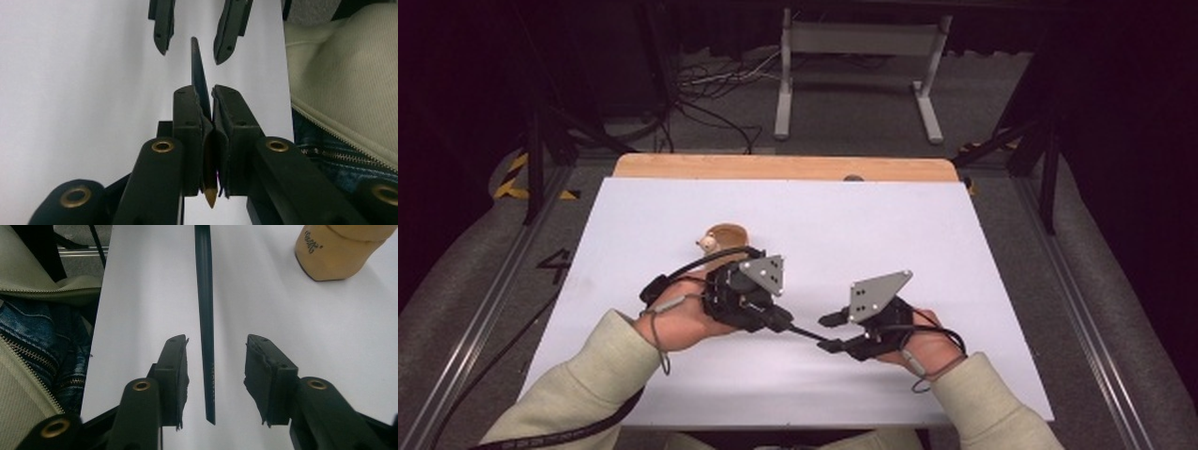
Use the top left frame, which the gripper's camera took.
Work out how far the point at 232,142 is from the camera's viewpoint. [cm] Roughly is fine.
The point at 232,142 sits about 8 cm away.

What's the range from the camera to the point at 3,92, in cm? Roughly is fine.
I'd estimate 22 cm.

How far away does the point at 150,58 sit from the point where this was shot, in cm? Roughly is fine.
About 25 cm.

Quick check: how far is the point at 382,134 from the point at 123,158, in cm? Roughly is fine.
Around 22 cm, point to point.

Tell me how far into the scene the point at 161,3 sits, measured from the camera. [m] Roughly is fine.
It's 0.14 m away.

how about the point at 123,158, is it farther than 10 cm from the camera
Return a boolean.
True

